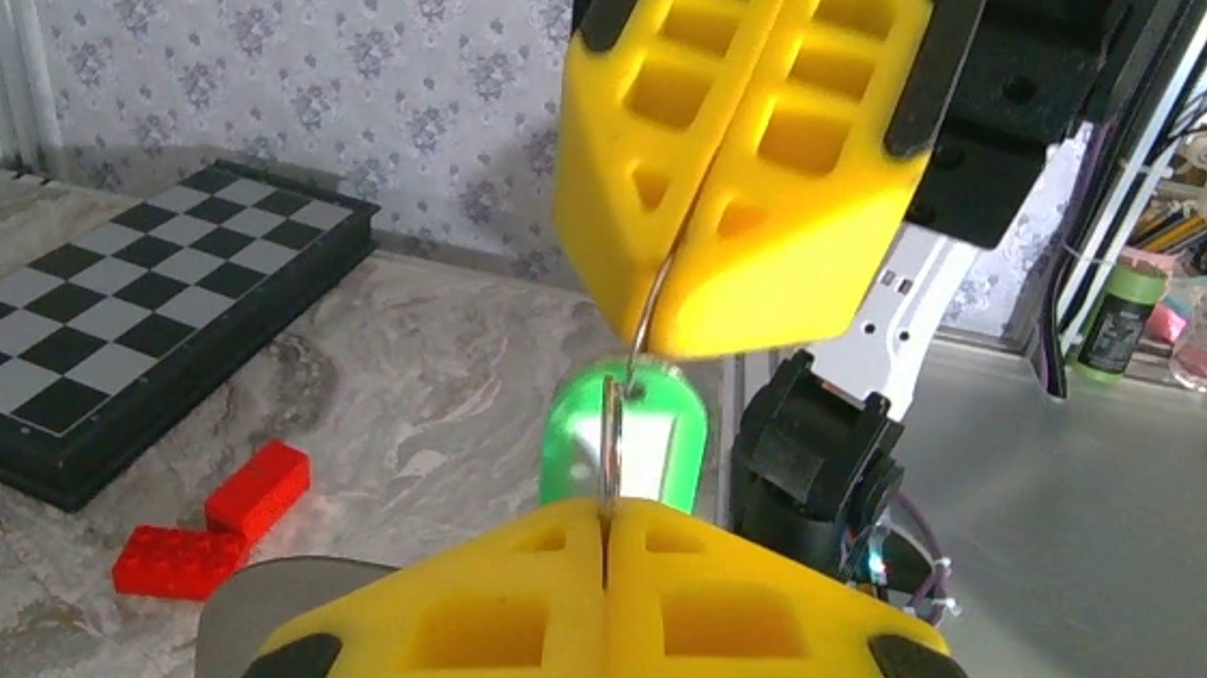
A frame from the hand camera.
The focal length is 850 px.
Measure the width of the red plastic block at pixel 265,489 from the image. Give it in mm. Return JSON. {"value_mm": 36}
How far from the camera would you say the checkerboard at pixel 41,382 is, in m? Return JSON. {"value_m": 0.532}
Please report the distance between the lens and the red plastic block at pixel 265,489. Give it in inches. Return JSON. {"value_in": 19.7}
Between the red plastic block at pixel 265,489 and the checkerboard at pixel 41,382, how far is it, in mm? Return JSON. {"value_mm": 169}
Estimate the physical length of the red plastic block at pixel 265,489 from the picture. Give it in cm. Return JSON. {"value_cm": 6.2}
